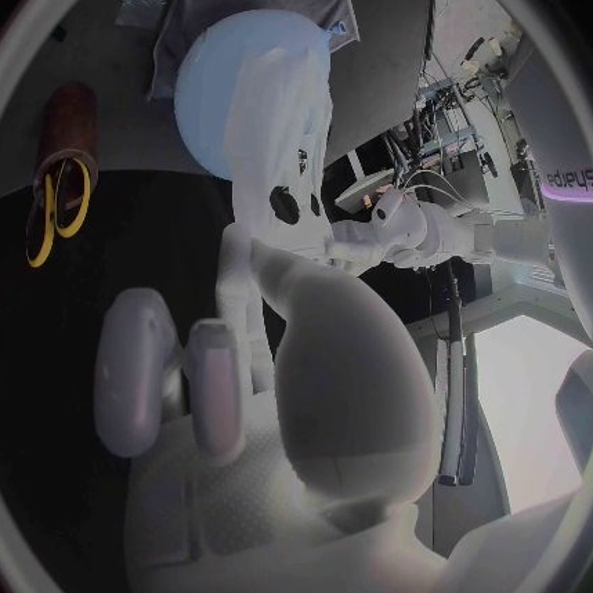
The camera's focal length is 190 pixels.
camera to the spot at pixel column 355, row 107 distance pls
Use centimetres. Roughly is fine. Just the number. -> 41
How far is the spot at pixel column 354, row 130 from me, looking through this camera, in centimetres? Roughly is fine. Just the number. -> 52
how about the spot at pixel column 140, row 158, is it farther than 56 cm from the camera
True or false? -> false
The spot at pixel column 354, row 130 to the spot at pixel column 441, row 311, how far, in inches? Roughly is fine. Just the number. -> 103
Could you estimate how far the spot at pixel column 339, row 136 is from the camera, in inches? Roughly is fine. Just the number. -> 21
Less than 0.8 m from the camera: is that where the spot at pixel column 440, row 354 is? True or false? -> true
